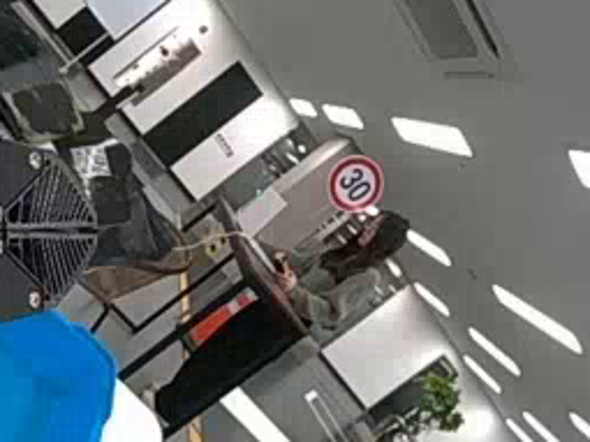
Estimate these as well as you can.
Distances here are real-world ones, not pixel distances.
The direct distance between the spot at pixel (447, 24) and the spot at pixel (456, 153) works out to 1.48 m.
Out of the spot at pixel (447, 24) and the spot at pixel (253, 153), closest to the camera is the spot at pixel (447, 24).
The spot at pixel (586, 218) has a depth from the camera of 3.45 m.
